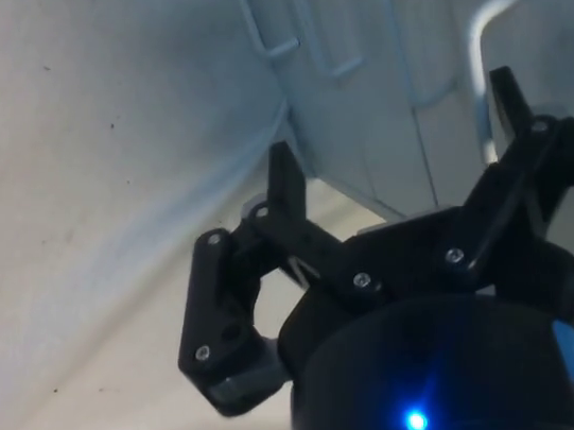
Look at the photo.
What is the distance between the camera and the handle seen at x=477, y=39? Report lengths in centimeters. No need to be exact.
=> 22
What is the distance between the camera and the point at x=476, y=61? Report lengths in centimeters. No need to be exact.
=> 22
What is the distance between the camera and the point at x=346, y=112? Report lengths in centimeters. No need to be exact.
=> 44
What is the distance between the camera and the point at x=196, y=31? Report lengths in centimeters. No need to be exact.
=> 47
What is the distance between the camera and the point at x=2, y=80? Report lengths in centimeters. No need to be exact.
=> 42
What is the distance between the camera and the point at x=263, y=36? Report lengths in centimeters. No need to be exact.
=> 47
